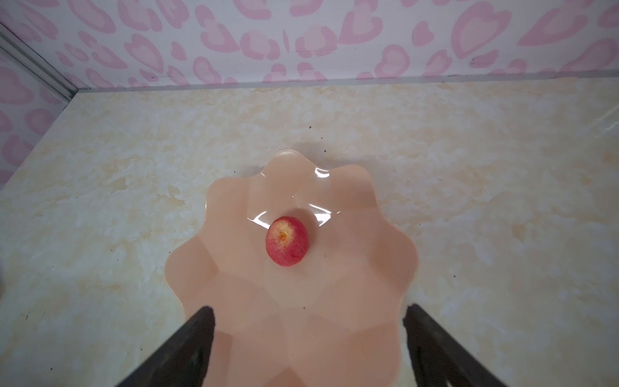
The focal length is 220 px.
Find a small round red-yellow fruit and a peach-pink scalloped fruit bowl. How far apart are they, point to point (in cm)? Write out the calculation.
Small round red-yellow fruit: pixel (287, 235), depth ≈ 23.8 cm
Peach-pink scalloped fruit bowl: pixel (308, 320), depth ≈ 23.9 cm
Offset in the image plane ≈ 9.0 cm
Depth offset = 23.9 - 23.8 = 0.1 cm
Distance = sqrt(offset in the image plane^2 + depth offset^2) = sqrt(9.0^2 + 0.1^2) = 9.0 cm
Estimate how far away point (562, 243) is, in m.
0.244
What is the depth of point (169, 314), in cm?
27.4
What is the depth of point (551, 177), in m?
0.276
